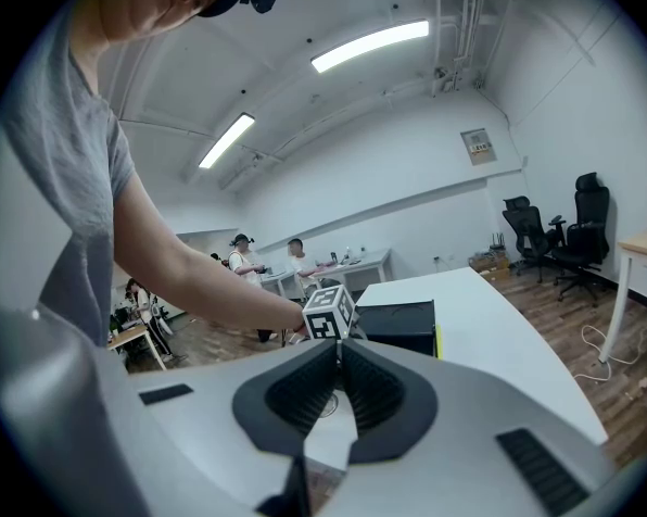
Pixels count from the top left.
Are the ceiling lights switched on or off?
Switched on
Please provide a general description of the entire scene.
The photo shows a white-walled room with a wooden-look floor, white tables and lit ceiling lights, viewed from above a gripper with dark jaws. A person in a grey T-shirt stands close by on the left, with an arm extended near a cube bearing black-and-white patterns. Other people are near tables in the background, and black office chairs stand on the right.
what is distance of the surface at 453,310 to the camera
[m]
0.45 meters
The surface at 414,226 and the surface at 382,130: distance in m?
1.62 meters
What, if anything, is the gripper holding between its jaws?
Nothing appears to be held
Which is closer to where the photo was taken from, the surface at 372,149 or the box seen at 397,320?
the box seen at 397,320
